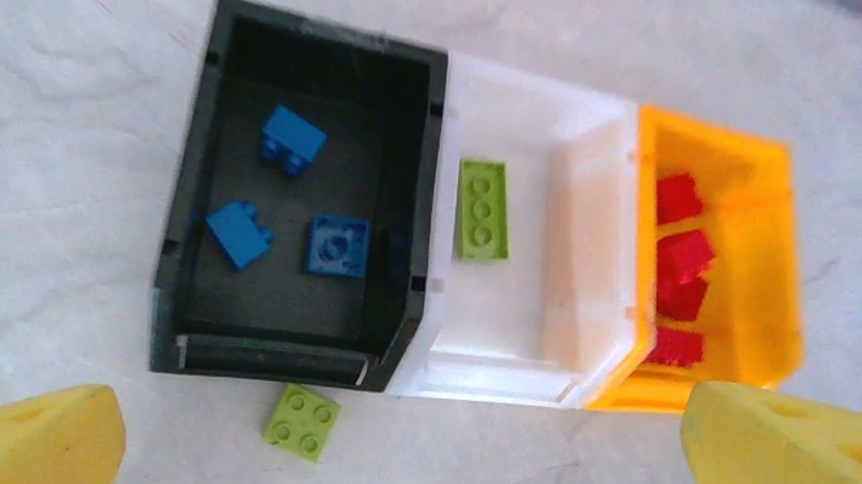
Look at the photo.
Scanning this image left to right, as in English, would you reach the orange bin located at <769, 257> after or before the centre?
after
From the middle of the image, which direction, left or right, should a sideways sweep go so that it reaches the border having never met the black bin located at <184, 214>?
right
